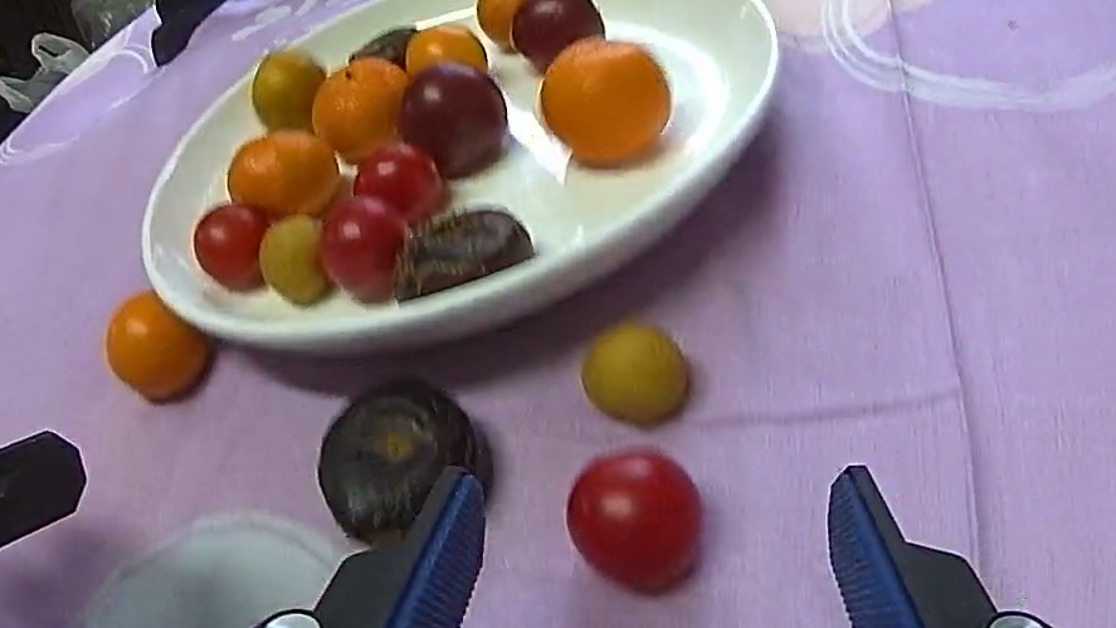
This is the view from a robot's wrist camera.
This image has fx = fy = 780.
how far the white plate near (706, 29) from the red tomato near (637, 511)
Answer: Somewhere around 212 mm.
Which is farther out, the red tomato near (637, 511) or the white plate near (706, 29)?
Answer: Looks like the white plate.
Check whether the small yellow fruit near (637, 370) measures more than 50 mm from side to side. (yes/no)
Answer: No
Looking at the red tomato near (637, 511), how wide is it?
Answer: I'd put it at 28 mm.
